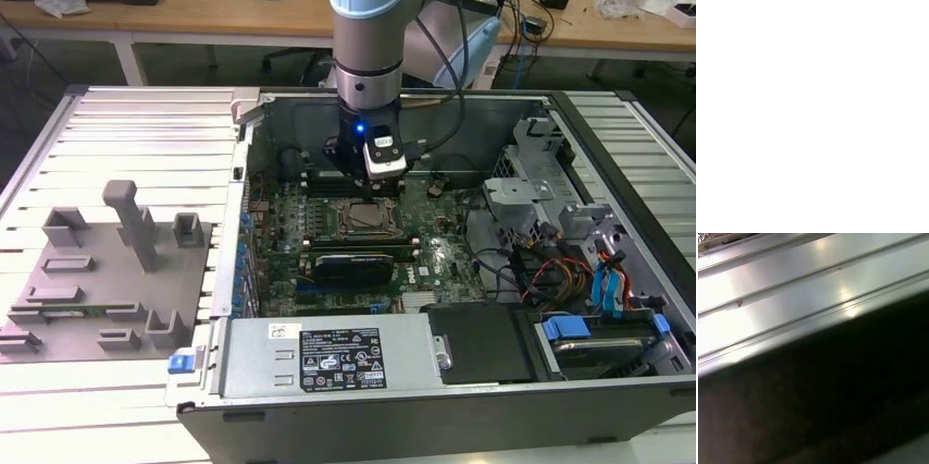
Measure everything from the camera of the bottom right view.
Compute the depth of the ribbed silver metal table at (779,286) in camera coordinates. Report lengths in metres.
0.188 metres

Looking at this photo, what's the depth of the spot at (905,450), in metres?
0.169 metres

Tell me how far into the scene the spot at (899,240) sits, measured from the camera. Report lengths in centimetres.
19.4 centimetres

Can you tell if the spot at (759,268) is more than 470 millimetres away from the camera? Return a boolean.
False

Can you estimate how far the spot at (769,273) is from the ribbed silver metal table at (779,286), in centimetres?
1.7 centimetres

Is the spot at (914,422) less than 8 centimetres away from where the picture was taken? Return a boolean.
False

